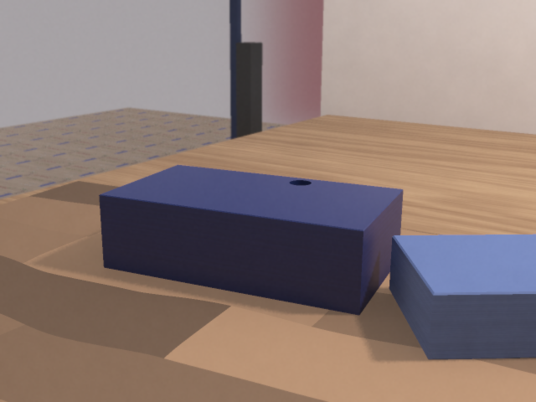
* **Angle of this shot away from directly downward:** 74°
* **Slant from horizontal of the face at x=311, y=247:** 90°
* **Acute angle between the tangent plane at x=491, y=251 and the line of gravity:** 90°
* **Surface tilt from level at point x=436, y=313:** 90°
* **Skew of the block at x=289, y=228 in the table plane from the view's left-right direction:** 24°
